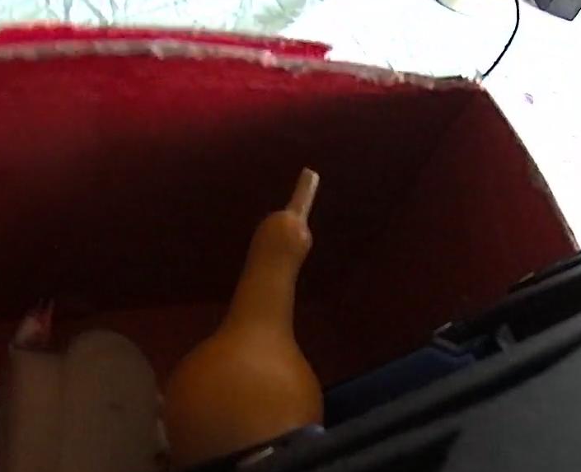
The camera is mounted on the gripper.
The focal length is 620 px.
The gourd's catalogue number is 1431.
How far is the box seen at x=79, y=136 from the gourd seen at x=245, y=368? No need to be exact. 72 millimeters
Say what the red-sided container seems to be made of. It seems to be made of cardboard, with worn, rough edges.
Camera-to-gourd seen at x=245, y=368 range? No need to be exact. 121 millimeters
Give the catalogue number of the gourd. It is 1431.
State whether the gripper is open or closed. It can't be told from this photo, because only a dark part that may belong to the gripper shows at the lower right and no pair of jaws is clearly visible.
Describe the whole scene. The view looks down into a dark red container holding a smooth orange-brown gourd with a short pale stem, with a pale rounded object to its left. A black object with some dark blue cuts across the lower right corner. Beyond the container's worn rim is a bright, pale surface with a thin dark cable on it.
Of the box seen at x=79, y=136 and the point at x=469, y=149, which lies nearer to the camera? The box seen at x=79, y=136
